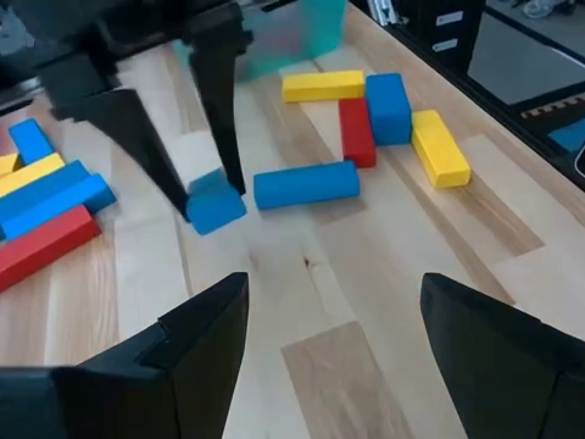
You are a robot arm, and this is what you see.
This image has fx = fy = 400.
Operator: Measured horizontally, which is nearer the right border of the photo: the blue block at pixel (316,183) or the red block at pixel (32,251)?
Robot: The blue block
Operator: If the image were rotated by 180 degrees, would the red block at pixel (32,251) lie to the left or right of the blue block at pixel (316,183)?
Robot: Right
